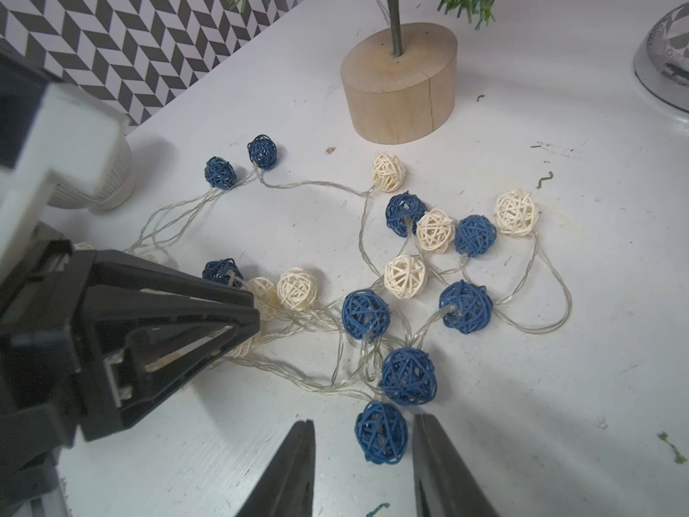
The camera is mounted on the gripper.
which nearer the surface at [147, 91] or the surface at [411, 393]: The surface at [411, 393]
